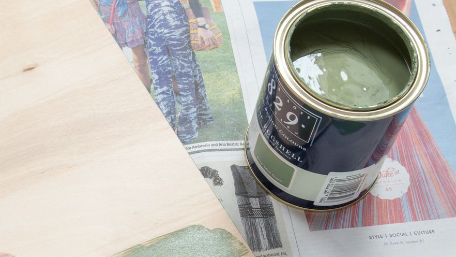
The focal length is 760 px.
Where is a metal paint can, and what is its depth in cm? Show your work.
Position in the image: (327, 113)
Opposite edges: (289, 203), (376, 0)
Size in pixels = √((376 − 289)² + (203 − 0)²) = 221 px
Physical size ≈ 15.3 cm
Depth = focal length × physical size / size in pixels = 760 × 15.3 / 221 = 52.6 cm
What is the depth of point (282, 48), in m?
0.508
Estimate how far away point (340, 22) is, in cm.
54.1
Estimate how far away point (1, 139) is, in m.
0.554
